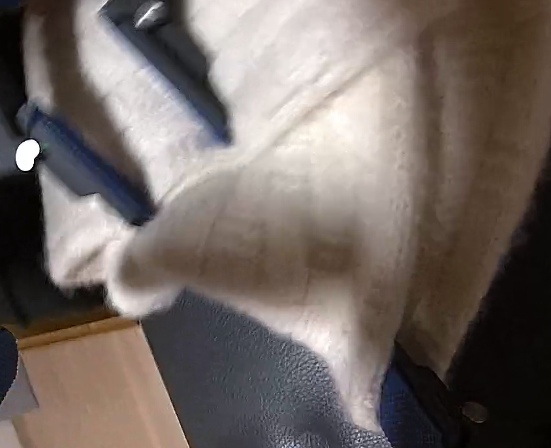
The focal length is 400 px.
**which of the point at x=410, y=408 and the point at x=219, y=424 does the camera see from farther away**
point at x=219, y=424

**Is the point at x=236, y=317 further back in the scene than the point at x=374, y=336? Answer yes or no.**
Yes.

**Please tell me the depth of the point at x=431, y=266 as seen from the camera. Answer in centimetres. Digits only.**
11.1

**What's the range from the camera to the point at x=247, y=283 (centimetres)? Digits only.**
12.8

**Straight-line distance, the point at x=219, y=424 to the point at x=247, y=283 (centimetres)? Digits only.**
8.5

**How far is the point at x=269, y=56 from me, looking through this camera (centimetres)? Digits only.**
11.6

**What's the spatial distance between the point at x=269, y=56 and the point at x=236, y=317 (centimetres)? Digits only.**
10.0

